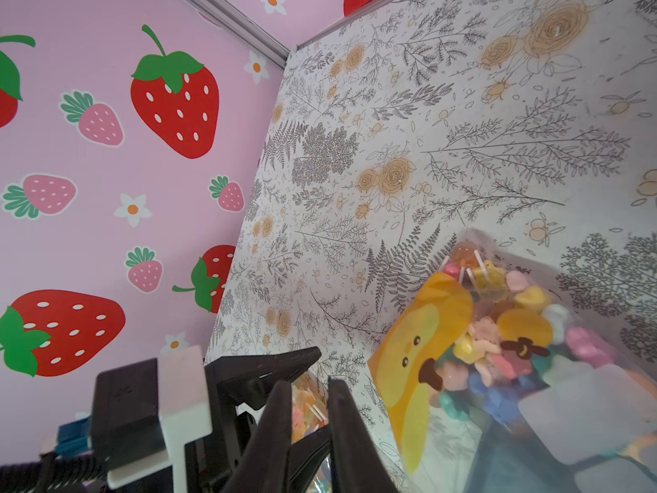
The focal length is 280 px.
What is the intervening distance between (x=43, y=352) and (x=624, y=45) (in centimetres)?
86.5

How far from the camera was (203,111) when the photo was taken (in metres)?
0.571

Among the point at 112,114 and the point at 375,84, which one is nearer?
the point at 375,84

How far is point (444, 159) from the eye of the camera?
296 millimetres

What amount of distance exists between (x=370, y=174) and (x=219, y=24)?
48.3 centimetres

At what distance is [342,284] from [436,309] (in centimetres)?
15.9

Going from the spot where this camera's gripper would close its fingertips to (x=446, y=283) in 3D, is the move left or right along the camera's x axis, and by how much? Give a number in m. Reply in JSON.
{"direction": "right", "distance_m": 0.100}

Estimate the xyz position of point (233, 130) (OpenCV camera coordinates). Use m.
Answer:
(-0.221, -0.249, 0.619)

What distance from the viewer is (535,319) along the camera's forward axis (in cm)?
18.5

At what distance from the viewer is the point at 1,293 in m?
0.430

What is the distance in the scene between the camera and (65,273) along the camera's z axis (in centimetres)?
48.0

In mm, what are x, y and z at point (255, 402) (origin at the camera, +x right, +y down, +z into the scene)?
(-52, 101, 191)

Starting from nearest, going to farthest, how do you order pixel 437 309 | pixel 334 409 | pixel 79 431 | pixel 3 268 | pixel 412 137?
pixel 334 409
pixel 79 431
pixel 437 309
pixel 412 137
pixel 3 268

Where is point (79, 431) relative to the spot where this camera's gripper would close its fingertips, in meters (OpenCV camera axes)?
(-0.112, 0.034, 0.028)

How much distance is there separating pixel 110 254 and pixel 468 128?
0.634m

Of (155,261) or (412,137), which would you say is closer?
(412,137)

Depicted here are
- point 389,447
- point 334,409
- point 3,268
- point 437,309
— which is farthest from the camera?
point 3,268

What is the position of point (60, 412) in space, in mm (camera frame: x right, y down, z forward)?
(-547, 317, 527)

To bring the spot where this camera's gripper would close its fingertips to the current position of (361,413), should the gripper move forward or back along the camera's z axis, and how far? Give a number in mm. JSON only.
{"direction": "back", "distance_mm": 18}

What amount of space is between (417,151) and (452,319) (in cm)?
18.7

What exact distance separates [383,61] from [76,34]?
19.78 inches

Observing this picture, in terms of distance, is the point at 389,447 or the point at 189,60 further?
the point at 189,60

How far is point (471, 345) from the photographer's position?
196 mm

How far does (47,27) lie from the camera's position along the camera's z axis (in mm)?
395

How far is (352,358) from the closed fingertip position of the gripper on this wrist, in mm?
251

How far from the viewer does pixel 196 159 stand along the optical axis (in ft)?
1.911

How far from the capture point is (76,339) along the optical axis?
516 millimetres
